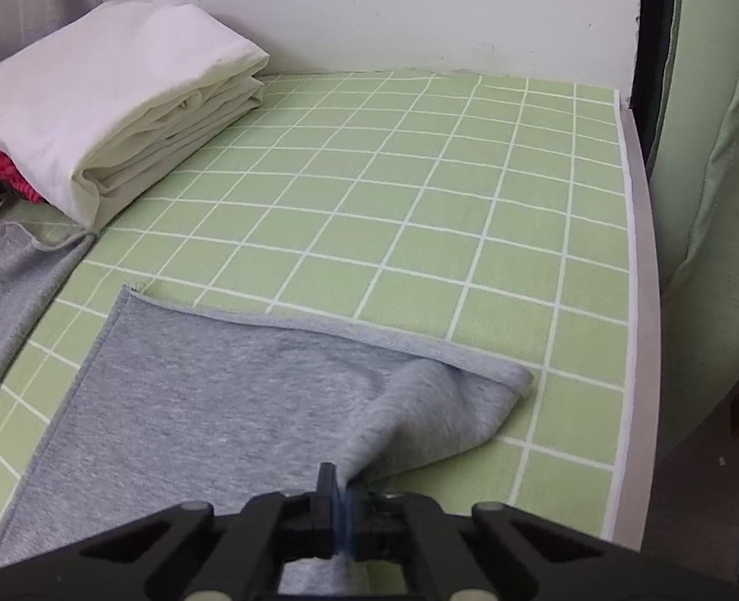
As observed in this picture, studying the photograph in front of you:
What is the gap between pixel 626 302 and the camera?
20.9 cm

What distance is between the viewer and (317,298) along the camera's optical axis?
23.8 centimetres

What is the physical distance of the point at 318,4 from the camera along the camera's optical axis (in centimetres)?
40.9

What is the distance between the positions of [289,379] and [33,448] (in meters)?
0.16

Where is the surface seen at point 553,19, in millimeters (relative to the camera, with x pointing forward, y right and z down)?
(334, 168, -263)

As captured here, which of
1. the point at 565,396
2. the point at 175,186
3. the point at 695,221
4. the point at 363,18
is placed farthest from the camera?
the point at 363,18

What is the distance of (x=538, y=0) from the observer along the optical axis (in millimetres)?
328

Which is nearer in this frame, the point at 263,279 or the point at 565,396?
the point at 565,396

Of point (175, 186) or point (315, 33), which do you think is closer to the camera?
point (175, 186)

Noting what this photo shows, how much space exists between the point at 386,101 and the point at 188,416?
32.5 centimetres

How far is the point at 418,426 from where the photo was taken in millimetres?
155

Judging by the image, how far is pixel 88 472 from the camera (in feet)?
0.60

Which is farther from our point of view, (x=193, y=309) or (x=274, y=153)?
(x=274, y=153)

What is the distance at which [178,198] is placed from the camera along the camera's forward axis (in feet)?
1.10

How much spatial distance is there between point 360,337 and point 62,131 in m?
0.31

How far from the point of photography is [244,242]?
11.07 inches

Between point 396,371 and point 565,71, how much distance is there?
0.36 metres

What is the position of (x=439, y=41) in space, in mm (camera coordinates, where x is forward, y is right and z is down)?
(401, 71, -262)

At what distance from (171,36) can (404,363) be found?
41.8 cm

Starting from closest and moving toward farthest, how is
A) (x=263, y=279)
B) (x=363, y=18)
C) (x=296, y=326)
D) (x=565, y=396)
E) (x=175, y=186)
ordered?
(x=565, y=396), (x=296, y=326), (x=263, y=279), (x=175, y=186), (x=363, y=18)

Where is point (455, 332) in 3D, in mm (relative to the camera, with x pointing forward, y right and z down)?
(211, 41, 14)

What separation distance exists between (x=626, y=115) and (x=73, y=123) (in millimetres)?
476

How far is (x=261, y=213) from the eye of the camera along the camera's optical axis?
29.9cm
